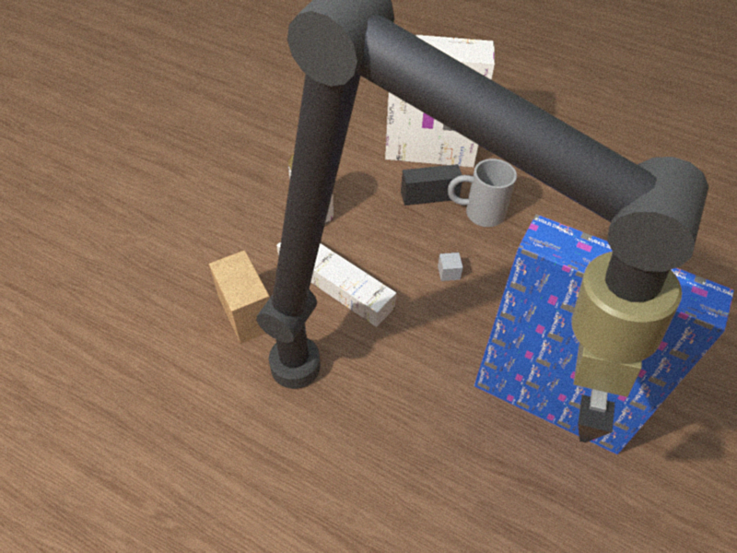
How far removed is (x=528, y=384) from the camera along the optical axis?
0.788 m

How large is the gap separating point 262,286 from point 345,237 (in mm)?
214

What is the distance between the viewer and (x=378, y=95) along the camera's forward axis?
1.249 metres

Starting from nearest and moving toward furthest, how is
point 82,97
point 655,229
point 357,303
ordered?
point 655,229 < point 357,303 < point 82,97

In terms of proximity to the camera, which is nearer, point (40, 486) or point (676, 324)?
point (676, 324)

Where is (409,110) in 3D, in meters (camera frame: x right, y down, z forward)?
(0.068, -0.278, 1.042)

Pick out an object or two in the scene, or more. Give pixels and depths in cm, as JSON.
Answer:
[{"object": "cube", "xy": [450, 266], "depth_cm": 94.7}, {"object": "mug", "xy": [485, 196], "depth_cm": 98.8}]

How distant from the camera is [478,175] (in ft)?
3.351

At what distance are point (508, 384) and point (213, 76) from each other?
87.8cm

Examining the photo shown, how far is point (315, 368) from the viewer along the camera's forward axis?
0.836 meters

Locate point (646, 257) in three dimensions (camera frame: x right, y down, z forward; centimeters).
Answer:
(18.3, -1.2, 41.0)

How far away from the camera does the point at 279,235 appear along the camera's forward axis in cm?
101.8

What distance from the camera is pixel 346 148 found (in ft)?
3.773

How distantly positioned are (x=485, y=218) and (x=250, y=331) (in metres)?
0.422

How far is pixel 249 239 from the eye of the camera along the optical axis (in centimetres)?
101.2

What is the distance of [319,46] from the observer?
0.407 metres

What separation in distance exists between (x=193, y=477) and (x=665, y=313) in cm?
58.4

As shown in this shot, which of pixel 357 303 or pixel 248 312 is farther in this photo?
pixel 357 303
